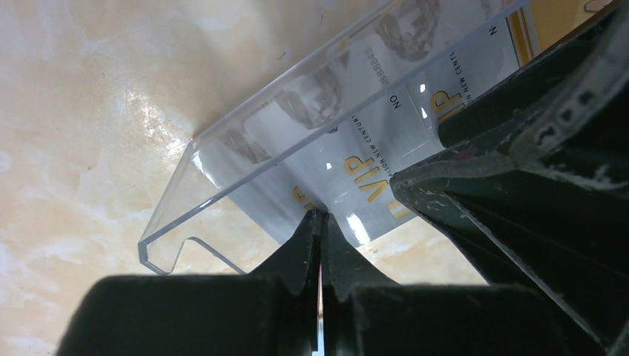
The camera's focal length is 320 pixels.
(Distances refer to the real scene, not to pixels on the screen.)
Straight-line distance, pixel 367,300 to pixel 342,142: 10.1 centimeters.
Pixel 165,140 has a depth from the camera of 13.5 centimeters.
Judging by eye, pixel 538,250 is 7.3 centimeters from the camera.
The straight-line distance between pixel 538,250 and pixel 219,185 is 11.5 centimeters.
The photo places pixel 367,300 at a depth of 3.2 centimeters.
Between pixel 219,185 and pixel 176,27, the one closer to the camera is pixel 176,27.
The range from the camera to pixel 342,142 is 12.9 centimeters.
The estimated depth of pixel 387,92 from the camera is 12.1 centimeters.
